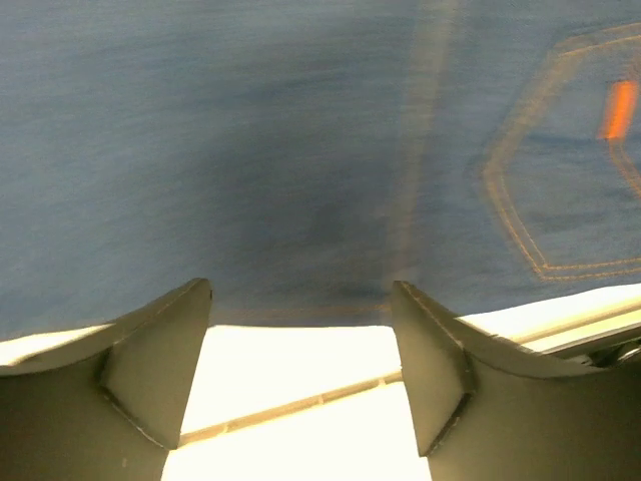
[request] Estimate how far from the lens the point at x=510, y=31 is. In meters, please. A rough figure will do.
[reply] 0.19 m
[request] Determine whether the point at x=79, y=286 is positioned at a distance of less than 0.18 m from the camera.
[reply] no
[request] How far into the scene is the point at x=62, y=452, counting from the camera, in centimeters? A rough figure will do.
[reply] 7 cm
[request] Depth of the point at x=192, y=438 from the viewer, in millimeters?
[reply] 358 mm
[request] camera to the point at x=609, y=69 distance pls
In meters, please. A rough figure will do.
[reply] 0.21 m
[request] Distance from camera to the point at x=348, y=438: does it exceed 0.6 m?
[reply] no
